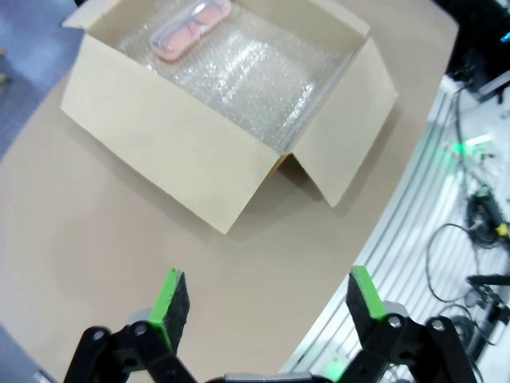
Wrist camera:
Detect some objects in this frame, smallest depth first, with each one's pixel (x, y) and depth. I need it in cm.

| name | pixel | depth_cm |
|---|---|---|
| open cardboard box | [212, 166] | 34.9 |
| eyeglasses | [178, 35] | 41.7 |
| clear bubble wrap | [256, 73] | 44.5 |

